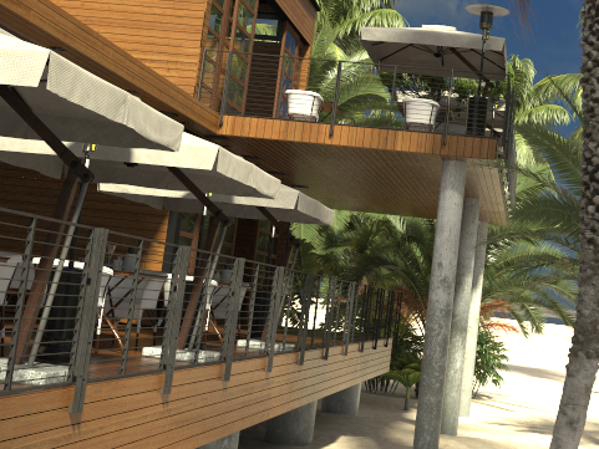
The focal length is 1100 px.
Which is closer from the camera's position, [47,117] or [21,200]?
[47,117]

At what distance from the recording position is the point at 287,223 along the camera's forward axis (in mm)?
24218

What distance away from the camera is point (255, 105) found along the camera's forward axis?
2459cm

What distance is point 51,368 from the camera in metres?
7.23

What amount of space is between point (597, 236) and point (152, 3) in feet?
26.6

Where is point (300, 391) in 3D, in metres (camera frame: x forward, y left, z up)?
(14.35, -0.03, -2.12)

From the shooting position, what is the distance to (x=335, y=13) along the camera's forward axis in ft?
138

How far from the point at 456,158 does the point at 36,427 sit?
1074cm

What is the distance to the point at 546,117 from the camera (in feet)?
175

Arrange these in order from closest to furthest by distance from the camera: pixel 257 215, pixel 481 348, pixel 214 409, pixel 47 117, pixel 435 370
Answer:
pixel 47 117 < pixel 214 409 < pixel 257 215 < pixel 435 370 < pixel 481 348

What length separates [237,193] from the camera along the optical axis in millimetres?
11837

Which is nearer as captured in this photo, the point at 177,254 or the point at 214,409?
the point at 177,254

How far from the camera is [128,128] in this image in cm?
855

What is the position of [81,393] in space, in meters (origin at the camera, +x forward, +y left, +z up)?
(7.19, 1.34, -1.05)

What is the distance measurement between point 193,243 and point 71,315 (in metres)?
9.35

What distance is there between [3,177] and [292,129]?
4.44m

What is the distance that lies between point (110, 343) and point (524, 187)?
1963 centimetres

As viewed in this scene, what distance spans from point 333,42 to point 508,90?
26852mm

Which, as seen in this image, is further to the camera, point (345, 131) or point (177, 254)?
point (345, 131)

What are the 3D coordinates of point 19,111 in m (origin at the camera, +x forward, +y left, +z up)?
(7.41, 1.81, 0.74)

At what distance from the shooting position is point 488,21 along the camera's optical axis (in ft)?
55.2

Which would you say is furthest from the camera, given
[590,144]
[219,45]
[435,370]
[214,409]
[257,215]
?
[219,45]

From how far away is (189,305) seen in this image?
10.6 meters
